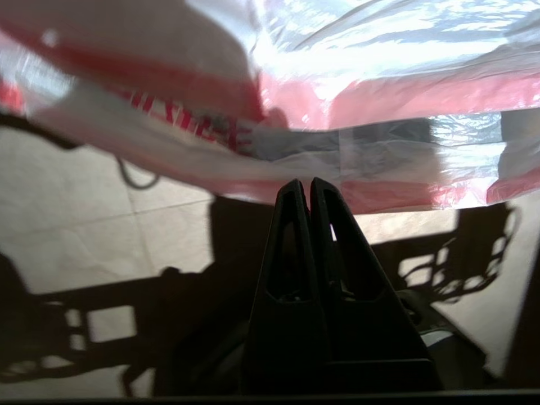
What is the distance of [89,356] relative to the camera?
63.5cm

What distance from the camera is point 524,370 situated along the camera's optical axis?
86.2cm

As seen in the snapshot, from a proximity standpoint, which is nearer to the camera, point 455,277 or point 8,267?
point 8,267

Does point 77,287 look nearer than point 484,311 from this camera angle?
Yes

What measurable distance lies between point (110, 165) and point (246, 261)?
0.861 ft

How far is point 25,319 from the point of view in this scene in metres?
0.581

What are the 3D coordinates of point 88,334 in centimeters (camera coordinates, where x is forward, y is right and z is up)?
(61.7, -30.5, -22.2)

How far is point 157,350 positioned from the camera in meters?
0.658

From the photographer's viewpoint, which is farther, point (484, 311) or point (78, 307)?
point (484, 311)

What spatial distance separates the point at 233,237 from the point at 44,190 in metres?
0.276

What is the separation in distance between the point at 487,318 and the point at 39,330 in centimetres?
87.0

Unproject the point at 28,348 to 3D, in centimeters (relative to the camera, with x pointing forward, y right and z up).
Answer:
(60.3, -39.7, -24.0)

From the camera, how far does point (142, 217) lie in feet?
1.824

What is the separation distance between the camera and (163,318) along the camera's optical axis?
0.635m

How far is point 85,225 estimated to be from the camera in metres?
0.539

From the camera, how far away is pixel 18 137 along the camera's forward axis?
0.473 m

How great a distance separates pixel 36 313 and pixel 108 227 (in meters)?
0.191

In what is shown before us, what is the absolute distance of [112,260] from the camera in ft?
1.879

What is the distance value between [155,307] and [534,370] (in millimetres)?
896

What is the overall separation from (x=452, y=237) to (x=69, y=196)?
25.64 inches

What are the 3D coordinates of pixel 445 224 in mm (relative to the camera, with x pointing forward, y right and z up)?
(671, 322, -40)
